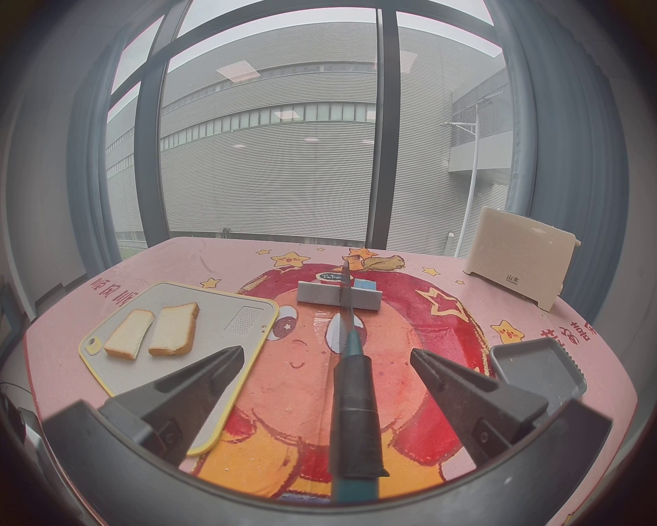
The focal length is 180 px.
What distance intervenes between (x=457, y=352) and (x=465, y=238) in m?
0.84

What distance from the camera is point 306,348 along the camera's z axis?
176 mm

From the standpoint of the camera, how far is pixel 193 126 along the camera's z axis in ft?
2.39

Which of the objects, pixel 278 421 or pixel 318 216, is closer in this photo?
pixel 278 421

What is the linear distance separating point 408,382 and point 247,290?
0.820 feet

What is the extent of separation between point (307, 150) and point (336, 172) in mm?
175

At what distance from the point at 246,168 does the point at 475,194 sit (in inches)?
45.48

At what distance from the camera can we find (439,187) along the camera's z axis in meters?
0.69

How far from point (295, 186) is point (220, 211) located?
0.49 meters

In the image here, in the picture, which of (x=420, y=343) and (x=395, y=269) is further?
(x=395, y=269)

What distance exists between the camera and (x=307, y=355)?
0.548 feet

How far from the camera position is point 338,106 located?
0.65 meters

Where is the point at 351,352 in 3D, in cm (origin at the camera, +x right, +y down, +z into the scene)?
(1.5, 5.5, 10.2)

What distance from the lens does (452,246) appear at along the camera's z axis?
79.1 cm

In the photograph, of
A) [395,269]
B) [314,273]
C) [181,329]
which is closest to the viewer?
[181,329]

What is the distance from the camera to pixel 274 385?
13.5 centimetres

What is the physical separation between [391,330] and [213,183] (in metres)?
1.14

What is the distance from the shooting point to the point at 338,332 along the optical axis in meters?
0.20

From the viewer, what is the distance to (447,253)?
803mm

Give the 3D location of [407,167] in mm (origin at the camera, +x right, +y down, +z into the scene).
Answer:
(349, -414, 678)

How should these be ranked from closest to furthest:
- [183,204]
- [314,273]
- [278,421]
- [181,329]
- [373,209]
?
[278,421] < [181,329] < [314,273] < [373,209] < [183,204]

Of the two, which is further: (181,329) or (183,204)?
(183,204)

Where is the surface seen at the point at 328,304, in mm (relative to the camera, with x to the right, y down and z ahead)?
(1, 56, 240)
